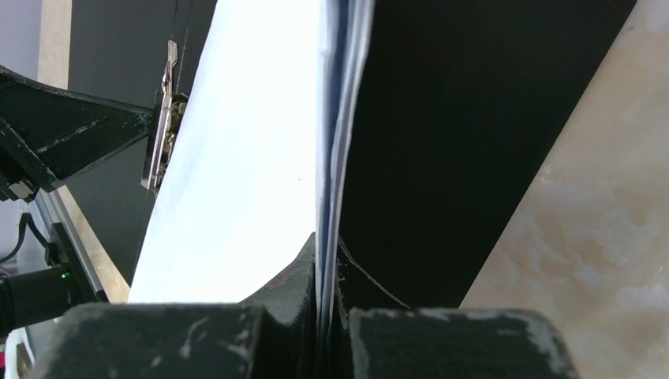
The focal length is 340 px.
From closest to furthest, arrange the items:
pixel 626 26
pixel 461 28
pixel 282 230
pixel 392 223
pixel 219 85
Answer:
pixel 626 26 → pixel 461 28 → pixel 392 223 → pixel 282 230 → pixel 219 85

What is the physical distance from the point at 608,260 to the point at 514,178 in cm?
3.6

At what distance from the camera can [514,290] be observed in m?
0.12

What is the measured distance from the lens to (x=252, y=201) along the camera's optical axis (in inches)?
7.88

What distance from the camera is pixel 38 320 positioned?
403 millimetres

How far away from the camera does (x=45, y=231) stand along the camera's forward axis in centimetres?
49.7

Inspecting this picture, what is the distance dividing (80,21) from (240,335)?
18.63 inches

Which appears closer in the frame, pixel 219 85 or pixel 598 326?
pixel 598 326

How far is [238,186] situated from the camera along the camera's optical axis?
20.7 cm

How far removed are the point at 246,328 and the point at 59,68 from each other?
0.55 metres

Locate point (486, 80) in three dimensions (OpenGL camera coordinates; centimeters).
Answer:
(5.3, 3.9, -11.8)

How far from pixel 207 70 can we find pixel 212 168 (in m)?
0.06

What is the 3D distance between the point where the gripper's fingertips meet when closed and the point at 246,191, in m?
0.07

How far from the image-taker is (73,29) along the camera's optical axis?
0.38 meters

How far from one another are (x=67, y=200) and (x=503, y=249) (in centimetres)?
53.3

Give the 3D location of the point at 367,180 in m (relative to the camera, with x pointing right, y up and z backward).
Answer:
(0.014, 0.005, -0.153)

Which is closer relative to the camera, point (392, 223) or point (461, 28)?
point (461, 28)

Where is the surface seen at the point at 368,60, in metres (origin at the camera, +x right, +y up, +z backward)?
(0.014, 0.056, -0.146)

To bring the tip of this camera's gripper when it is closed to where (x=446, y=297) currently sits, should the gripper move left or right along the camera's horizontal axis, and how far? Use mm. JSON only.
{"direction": "right", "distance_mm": 48}

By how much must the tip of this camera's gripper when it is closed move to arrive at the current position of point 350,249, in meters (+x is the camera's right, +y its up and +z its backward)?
(0.011, -0.007, -0.012)

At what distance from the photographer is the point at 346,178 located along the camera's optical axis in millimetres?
160

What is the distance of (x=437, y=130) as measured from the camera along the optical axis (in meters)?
0.13

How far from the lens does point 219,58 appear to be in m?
0.21

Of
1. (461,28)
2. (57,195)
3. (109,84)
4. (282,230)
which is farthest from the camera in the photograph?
(57,195)

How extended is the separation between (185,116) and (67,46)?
292mm

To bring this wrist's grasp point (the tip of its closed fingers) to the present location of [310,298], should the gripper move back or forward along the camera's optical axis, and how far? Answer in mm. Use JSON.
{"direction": "back", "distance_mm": 69}

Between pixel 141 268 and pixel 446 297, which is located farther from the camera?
pixel 141 268
